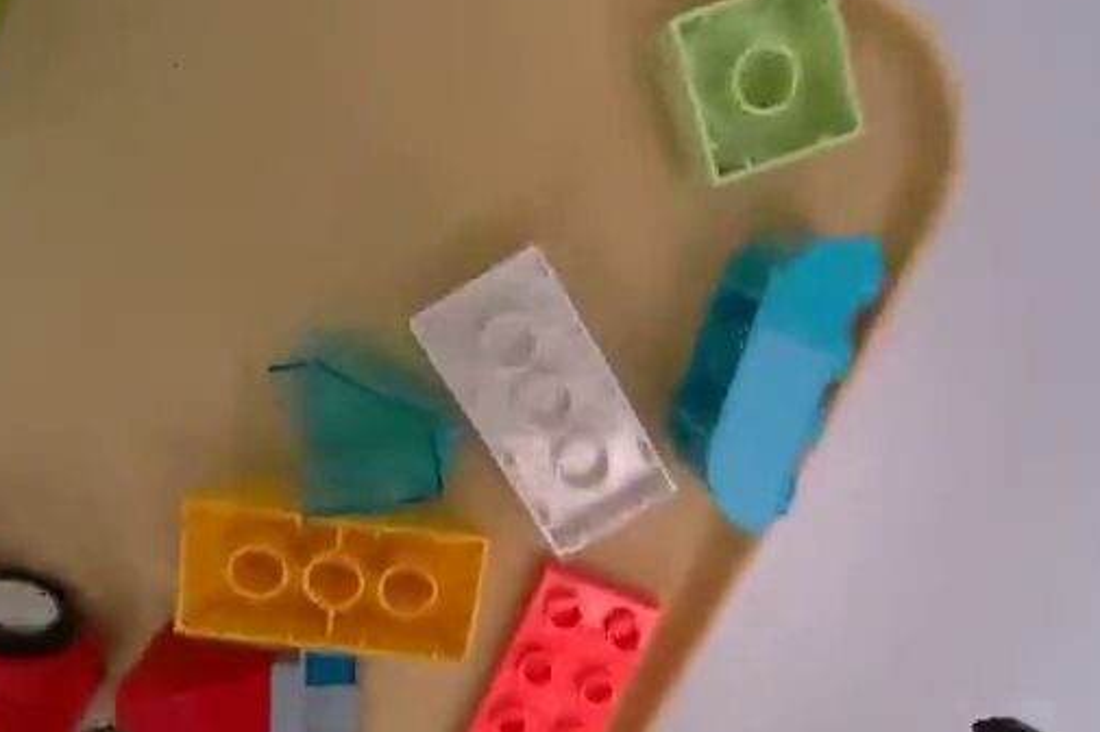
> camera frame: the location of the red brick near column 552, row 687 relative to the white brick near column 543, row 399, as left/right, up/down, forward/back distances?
right by 2 millimeters / down by 69 millimeters / forward by 25 millimeters
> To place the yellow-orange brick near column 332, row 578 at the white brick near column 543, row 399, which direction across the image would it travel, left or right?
right
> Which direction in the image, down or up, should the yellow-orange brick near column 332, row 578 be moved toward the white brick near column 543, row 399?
up
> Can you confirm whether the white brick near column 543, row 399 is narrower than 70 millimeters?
yes
